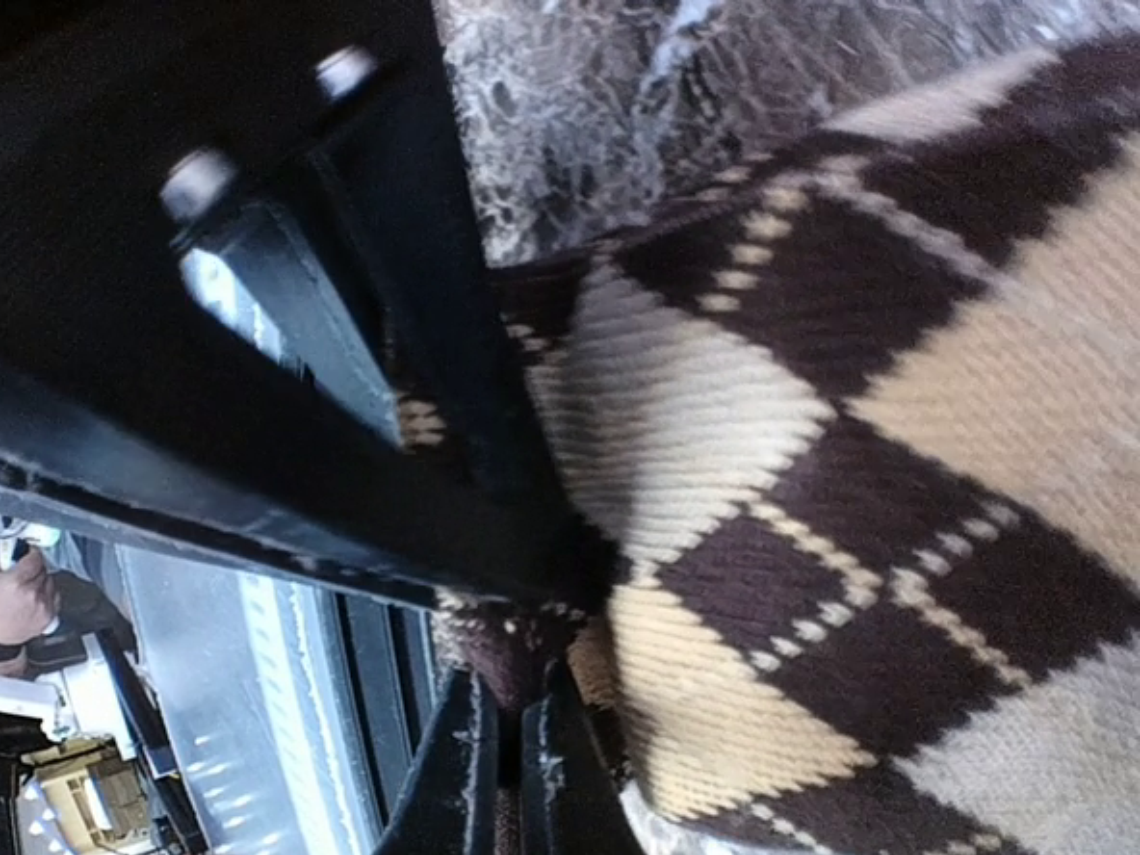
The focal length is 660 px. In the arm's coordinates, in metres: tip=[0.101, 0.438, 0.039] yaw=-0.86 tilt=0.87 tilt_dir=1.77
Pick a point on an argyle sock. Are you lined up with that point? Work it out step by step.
Argyle sock: pixel (832, 443)
Going straight down, the gripper lands at: (584, 662)
Error right in the image ≈ 0.032 m
Error up in the image ≈ 0.036 m
Image right, in the arm's axes = (cos(yaw), sin(yaw)) = (cos(-0.86), sin(-0.86)) = (0.652, -0.758)
Image up, in the arm's axes = (-sin(yaw), cos(yaw)) = (0.758, 0.652)
Move = error right × image right + error up × image up = 0.032 × (0.652, -0.758) + 0.036 × (0.758, 0.652) = (0.048, -0.001) m
Goal = tip + move = (0.101, 0.438) + (0.048, -0.001) = (0.149, 0.437) m
Distance to move = √(0.048² + (-0.001)²) = 0.048 m
Lined up (within 0.02 m)? 0.048 ≥ 0.02, so no
